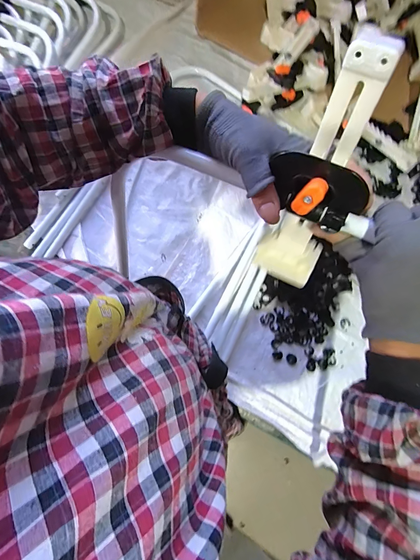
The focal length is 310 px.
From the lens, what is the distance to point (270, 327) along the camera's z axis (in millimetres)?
627

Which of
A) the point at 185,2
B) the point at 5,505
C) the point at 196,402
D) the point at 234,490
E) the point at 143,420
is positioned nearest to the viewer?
the point at 5,505

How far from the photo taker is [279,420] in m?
0.57

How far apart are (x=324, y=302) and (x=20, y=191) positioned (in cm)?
55.7

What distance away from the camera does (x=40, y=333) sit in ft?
0.42

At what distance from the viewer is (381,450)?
0.661 ft

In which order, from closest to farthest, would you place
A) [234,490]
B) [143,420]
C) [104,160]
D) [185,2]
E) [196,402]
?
[143,420] < [196,402] < [104,160] < [185,2] < [234,490]

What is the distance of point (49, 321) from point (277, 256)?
234 mm

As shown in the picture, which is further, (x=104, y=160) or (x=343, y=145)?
(x=104, y=160)

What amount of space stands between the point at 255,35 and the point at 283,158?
873 millimetres

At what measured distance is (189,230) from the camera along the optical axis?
0.67 meters

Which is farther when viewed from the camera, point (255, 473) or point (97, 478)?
point (255, 473)

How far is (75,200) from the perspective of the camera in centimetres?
65.8

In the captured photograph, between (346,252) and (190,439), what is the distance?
189mm

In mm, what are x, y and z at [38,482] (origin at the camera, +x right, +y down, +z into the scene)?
(-72, 85, 129)

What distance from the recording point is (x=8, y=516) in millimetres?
117

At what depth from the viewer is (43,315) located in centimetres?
13.3

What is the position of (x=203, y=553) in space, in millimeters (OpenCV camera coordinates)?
(-4, 146, 164)

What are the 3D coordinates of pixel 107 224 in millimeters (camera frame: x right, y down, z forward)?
(-220, -119, 656)

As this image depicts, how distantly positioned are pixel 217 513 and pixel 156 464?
5.9 centimetres

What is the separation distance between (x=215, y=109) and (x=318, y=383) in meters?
0.53

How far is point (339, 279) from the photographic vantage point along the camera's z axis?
650 mm
